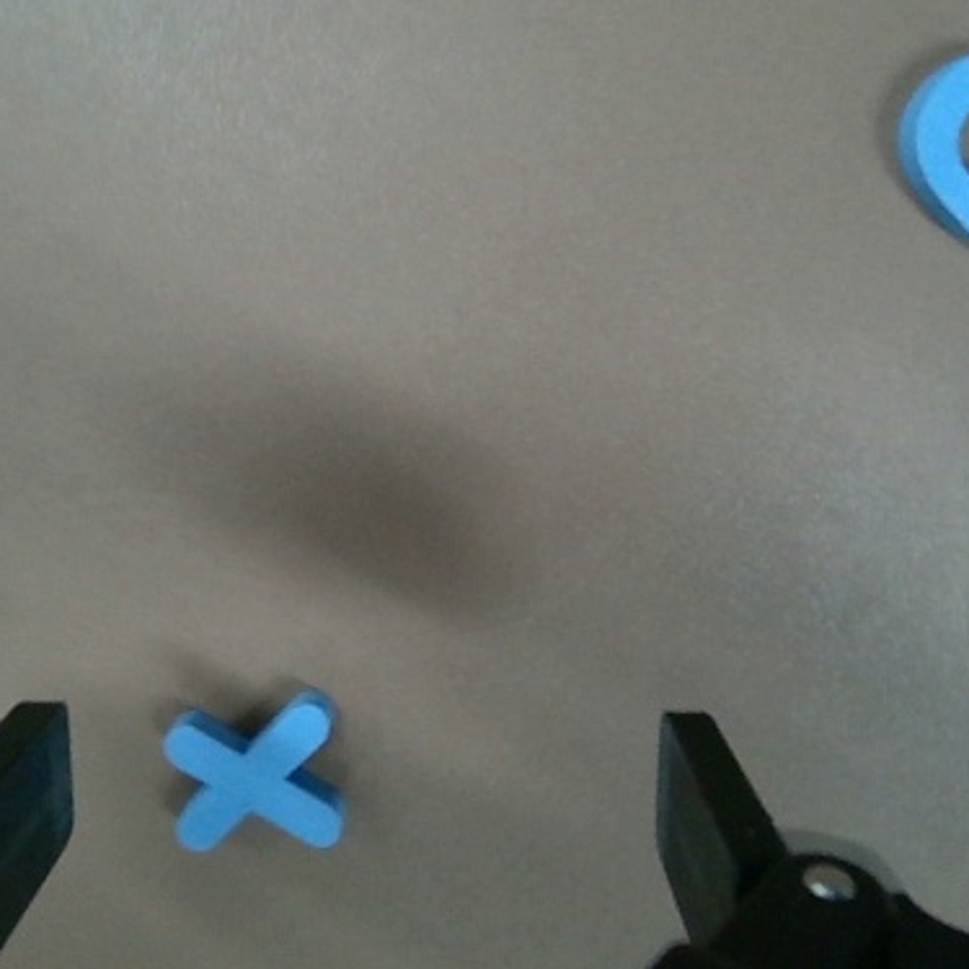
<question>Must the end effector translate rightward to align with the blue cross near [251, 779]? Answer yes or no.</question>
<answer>No</answer>
